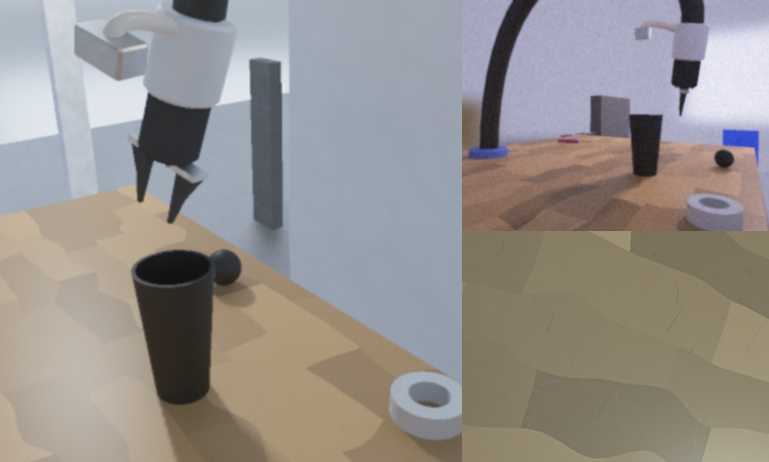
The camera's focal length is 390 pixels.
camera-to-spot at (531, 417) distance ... 26.5 centimetres.
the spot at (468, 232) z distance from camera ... 25.0 centimetres.
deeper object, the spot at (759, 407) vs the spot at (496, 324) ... The spot at (759, 407).
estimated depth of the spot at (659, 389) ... 31.1 centimetres.
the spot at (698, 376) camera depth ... 32.6 centimetres.
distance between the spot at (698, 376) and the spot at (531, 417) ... 14.0 centimetres.
